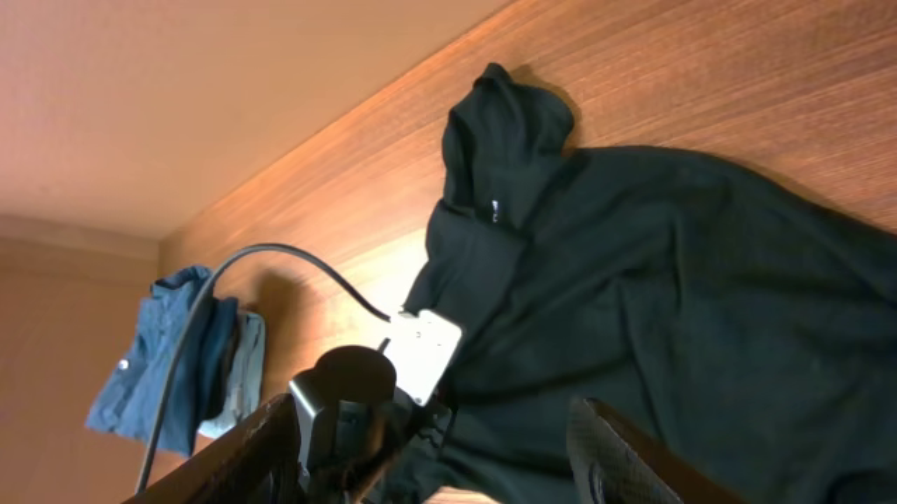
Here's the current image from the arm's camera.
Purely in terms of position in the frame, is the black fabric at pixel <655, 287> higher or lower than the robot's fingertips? higher
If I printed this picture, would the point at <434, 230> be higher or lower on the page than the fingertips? higher
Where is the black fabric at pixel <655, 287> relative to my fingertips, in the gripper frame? 17.9 cm right, 11.9 cm down, 27.0 cm forward
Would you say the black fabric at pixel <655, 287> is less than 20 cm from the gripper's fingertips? no
